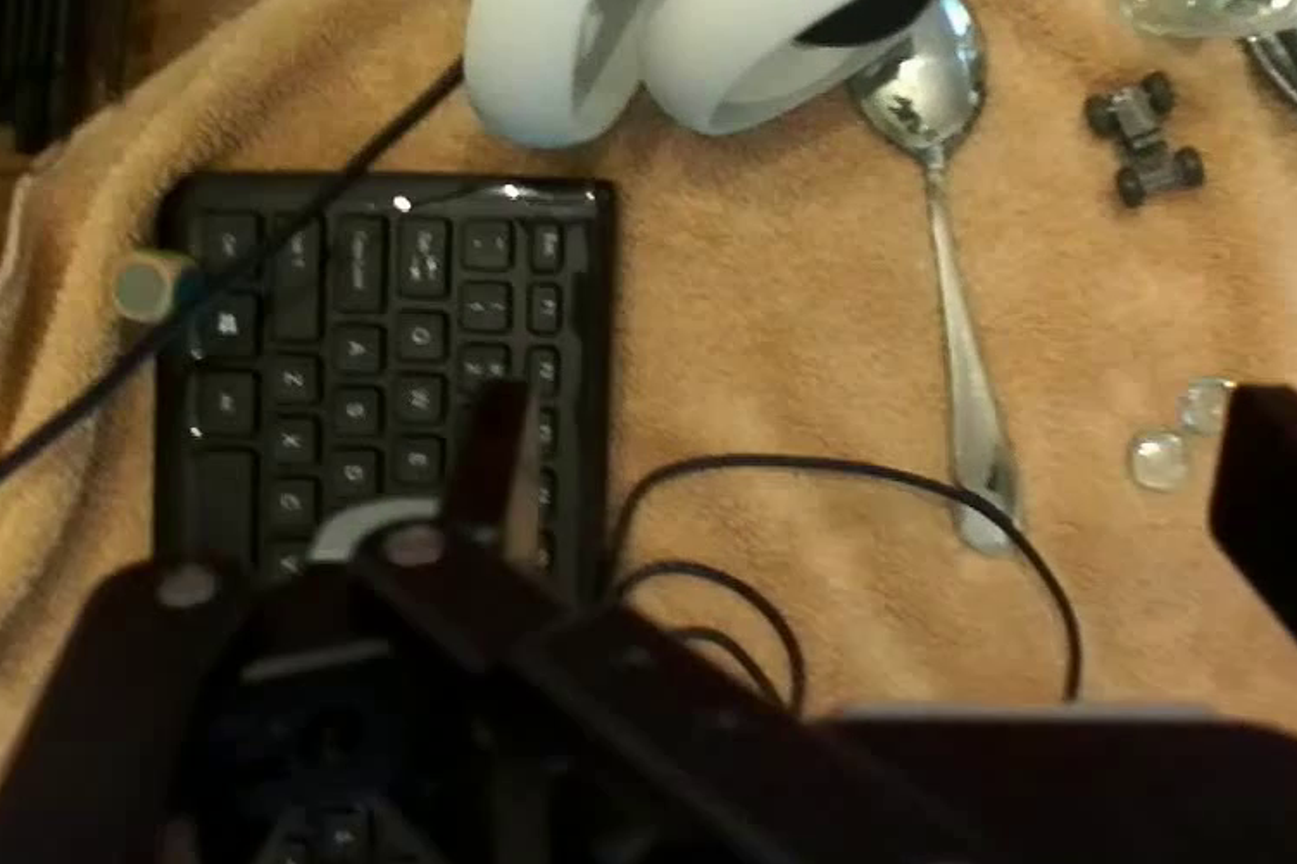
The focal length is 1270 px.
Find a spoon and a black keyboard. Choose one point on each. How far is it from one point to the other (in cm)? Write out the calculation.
Spoon: at (918, 93), depth ≈ 39.9 cm
Black keyboard: at (442, 292), depth ≈ 37.7 cm
Difference across the image ≈ 16.0 cm
Depth difference = 39.9 - 37.7 = 2.2 cm
Straight-line distance = √(difference across the image² + depth difference²) = √(16.0² + 2.2²) = 16.2 cm
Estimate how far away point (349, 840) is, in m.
0.388
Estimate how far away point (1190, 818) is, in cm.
8.5
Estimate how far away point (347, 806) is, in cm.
39.3
